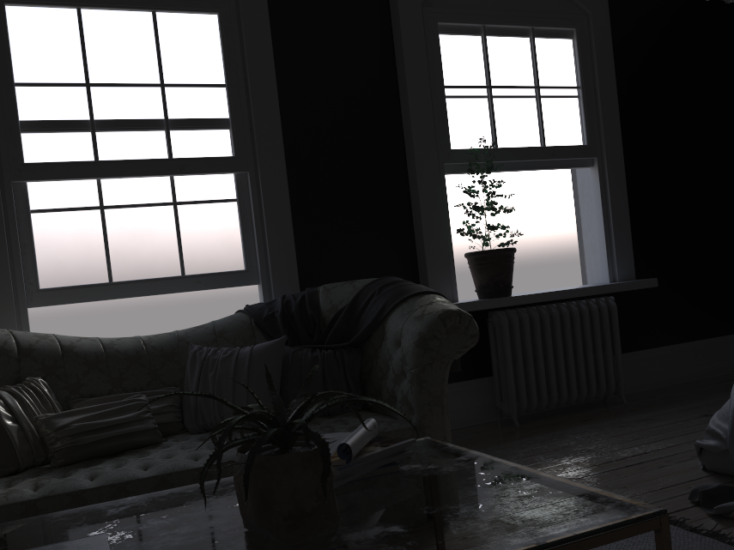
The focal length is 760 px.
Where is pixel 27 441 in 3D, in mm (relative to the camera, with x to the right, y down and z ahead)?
(-1503, 739, 3390)

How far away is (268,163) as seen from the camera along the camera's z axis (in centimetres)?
491

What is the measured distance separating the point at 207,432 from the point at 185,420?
0.18m

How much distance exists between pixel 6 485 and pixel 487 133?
391 centimetres

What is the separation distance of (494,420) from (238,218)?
7.72 feet

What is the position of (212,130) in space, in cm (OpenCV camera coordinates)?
(-97, -90, 485)

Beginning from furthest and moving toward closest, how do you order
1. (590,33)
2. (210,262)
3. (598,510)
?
(590,33), (210,262), (598,510)

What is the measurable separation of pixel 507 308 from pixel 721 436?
244 cm

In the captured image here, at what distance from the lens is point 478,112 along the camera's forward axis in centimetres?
559

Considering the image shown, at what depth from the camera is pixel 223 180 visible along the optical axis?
4.91 metres

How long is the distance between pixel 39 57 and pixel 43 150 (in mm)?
534

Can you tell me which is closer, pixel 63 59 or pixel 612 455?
pixel 612 455

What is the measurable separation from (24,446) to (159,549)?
200cm

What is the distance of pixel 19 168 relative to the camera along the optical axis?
439 centimetres

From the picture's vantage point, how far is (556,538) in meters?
1.45

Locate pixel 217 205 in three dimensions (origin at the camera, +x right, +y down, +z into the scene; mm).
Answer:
(-947, -440, 4886)

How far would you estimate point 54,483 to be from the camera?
3.04 metres

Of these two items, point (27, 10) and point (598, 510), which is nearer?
point (598, 510)

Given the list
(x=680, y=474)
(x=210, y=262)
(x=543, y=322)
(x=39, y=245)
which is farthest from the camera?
(x=543, y=322)

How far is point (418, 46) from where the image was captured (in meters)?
5.37

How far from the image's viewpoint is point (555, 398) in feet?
17.6

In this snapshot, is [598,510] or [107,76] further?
[107,76]

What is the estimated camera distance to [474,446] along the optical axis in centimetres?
481
